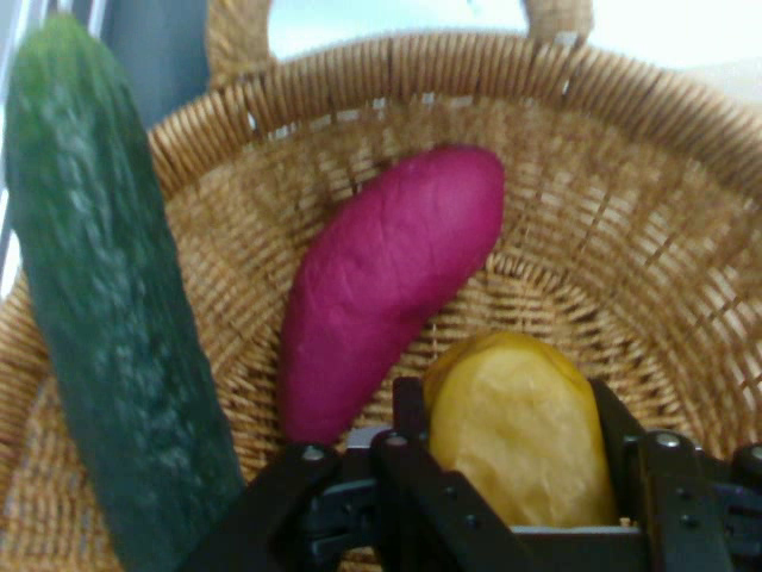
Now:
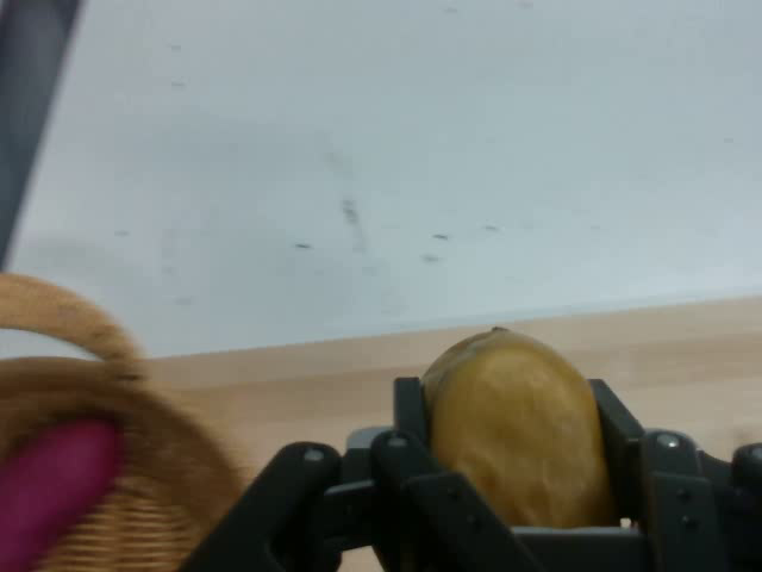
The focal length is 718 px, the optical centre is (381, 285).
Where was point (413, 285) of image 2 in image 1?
out of view
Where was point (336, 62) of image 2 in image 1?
out of view
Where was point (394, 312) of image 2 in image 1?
out of view
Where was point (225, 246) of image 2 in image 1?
out of view
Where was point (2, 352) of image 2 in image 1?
hidden
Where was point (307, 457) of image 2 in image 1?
on the gripper
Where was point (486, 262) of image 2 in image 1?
out of view
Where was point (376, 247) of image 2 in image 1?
out of view
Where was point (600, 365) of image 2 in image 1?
out of view
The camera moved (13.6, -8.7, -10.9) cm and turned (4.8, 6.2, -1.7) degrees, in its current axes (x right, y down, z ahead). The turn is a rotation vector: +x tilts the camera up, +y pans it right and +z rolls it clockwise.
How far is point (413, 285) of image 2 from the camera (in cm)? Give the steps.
In image 1: out of view, so can't triangulate
Depth ≈ 41.4 cm
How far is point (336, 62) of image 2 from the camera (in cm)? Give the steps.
In image 1: out of view, so can't triangulate
Depth ≈ 47.9 cm
